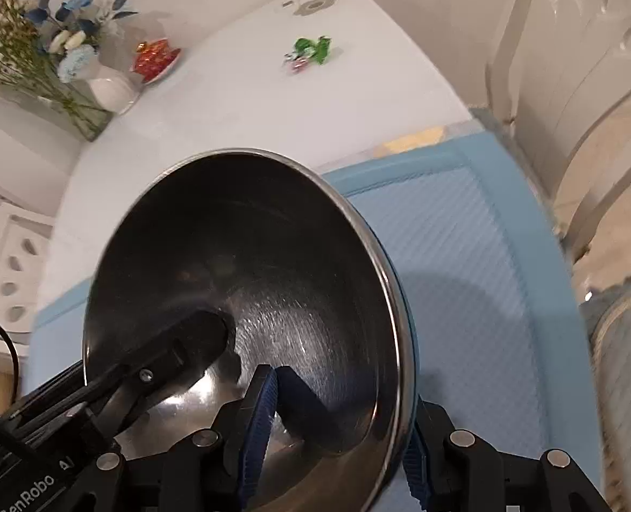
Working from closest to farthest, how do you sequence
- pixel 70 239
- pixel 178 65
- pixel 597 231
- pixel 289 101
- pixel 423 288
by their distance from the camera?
1. pixel 423 288
2. pixel 289 101
3. pixel 597 231
4. pixel 70 239
5. pixel 178 65

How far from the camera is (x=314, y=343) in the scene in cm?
11.8

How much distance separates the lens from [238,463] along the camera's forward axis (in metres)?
0.064

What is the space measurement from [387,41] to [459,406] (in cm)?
39.1

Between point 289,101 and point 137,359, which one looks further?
point 289,101

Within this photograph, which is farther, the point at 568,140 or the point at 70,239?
the point at 70,239

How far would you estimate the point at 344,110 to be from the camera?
30.4 cm

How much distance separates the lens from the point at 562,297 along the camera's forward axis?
152mm

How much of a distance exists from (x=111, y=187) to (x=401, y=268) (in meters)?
0.489

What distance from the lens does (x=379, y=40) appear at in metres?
0.343

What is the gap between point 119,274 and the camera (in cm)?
12.0

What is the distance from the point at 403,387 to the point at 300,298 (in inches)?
2.42

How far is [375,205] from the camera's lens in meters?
0.233

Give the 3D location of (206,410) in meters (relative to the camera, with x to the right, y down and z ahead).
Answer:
(-0.047, 0.065, 0.124)

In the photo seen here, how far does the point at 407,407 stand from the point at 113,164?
2.066 feet

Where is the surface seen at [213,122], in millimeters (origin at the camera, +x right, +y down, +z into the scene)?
(-134, -178, 399)

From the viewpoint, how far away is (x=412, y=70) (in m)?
0.297

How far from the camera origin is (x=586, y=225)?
37.2cm

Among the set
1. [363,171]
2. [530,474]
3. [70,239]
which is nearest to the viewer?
[530,474]

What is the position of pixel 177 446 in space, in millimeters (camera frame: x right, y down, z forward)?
(-34, 45, 65)

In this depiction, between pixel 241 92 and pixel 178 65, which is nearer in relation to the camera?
pixel 241 92

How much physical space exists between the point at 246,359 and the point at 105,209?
0.456 m

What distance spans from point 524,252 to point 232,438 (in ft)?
0.613
